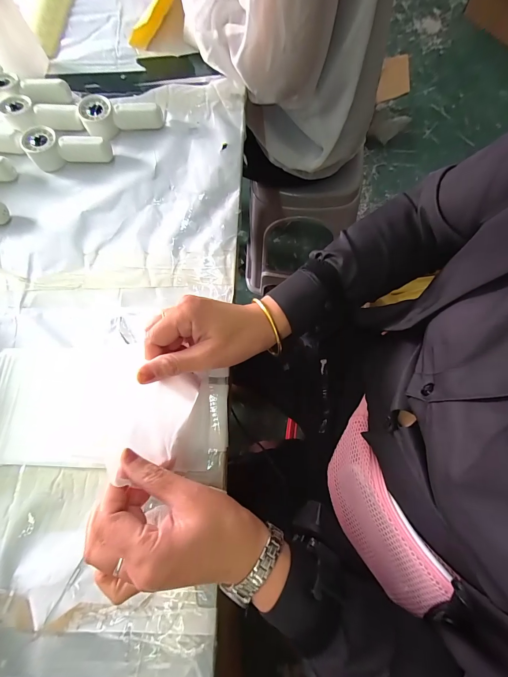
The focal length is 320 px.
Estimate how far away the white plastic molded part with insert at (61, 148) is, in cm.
43.3
